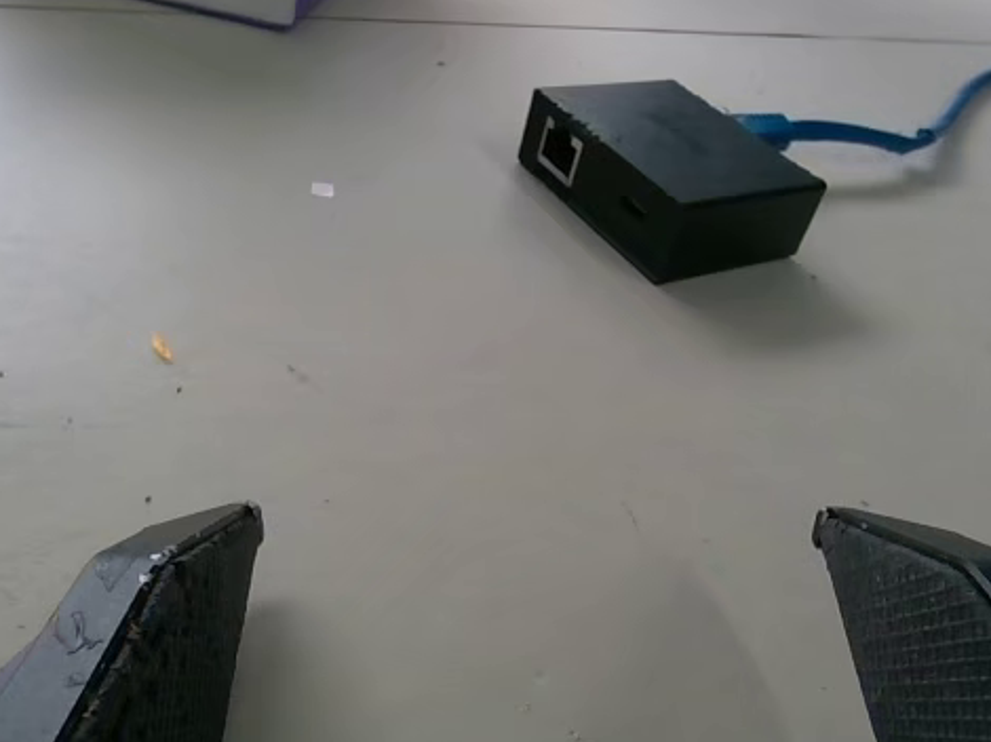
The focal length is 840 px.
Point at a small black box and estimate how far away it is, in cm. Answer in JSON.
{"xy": [663, 171], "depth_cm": 18.1}
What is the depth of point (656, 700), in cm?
11.1
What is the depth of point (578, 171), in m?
0.20
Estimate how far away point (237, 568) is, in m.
0.10
